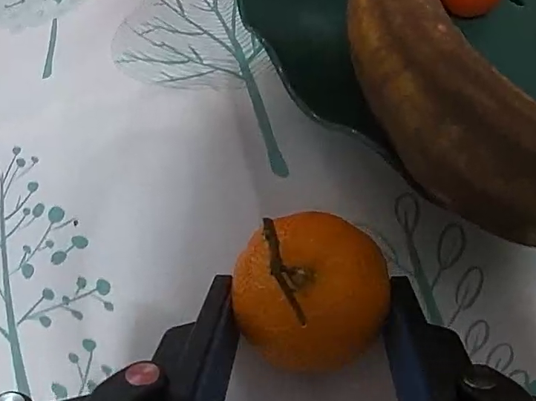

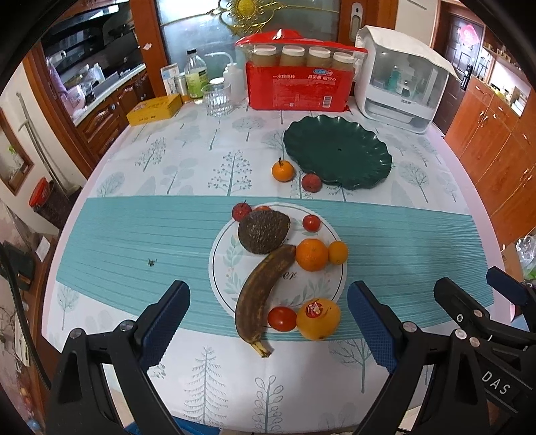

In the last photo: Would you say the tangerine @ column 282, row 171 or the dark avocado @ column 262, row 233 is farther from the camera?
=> The tangerine is further.
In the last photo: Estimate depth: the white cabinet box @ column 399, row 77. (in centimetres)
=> Looks like 39.6 cm.
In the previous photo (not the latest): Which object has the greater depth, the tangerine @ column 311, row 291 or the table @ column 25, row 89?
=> I'd go with the table.
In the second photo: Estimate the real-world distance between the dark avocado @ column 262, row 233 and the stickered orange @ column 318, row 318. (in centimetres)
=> About 12.7 cm, straight-line.
